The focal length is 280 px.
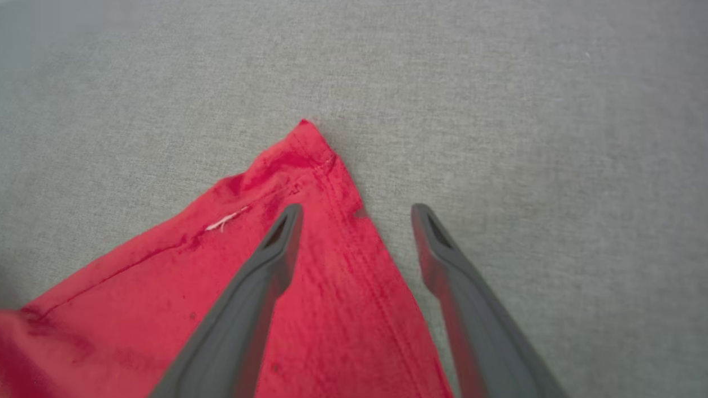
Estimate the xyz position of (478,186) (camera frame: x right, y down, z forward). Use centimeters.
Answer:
(6.9, -0.7, 15.2)

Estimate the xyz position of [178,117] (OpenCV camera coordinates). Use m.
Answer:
(-0.129, -0.060, 0.201)

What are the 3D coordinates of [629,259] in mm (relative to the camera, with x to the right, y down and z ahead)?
(138, 30, 132)

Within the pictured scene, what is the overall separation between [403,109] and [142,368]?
0.213 m

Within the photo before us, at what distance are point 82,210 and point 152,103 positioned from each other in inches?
3.64

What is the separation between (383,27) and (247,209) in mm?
161

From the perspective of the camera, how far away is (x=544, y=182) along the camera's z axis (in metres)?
0.148

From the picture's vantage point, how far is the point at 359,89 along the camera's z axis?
18.3 centimetres

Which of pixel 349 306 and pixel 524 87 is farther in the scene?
pixel 524 87

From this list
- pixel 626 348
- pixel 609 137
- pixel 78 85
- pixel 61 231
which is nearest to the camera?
pixel 626 348

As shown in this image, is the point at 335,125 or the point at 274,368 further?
the point at 335,125

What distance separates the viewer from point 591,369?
123mm

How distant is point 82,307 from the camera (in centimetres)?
16.6

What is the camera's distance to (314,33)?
8.18 inches

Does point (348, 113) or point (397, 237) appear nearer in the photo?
point (397, 237)

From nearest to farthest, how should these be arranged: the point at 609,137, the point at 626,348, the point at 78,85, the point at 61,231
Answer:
the point at 626,348, the point at 609,137, the point at 61,231, the point at 78,85

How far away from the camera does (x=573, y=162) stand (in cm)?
14.9

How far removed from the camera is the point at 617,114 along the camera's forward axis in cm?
15.4

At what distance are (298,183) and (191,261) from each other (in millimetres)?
78

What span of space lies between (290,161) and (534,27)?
0.188 meters

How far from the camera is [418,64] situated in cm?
18.4

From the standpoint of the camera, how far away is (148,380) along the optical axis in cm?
14.5

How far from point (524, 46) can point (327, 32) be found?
138 mm
